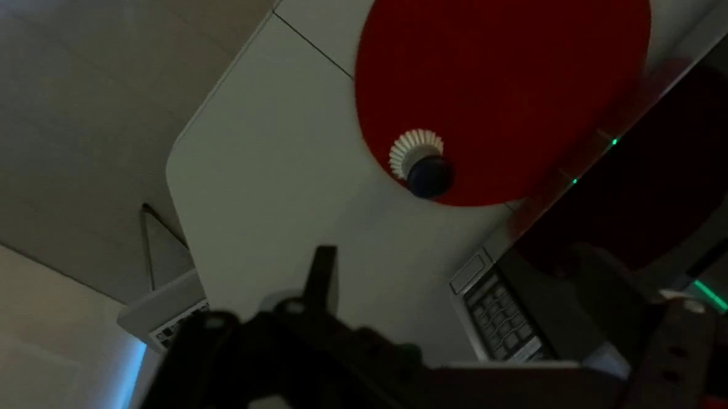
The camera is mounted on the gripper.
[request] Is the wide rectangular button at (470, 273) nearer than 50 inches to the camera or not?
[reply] yes
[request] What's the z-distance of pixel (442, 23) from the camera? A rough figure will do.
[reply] 20 inches
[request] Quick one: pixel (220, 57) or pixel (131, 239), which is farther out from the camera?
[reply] pixel (131, 239)
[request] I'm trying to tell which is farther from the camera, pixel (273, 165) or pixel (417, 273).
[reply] pixel (417, 273)
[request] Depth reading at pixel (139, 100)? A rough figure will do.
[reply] 49 inches
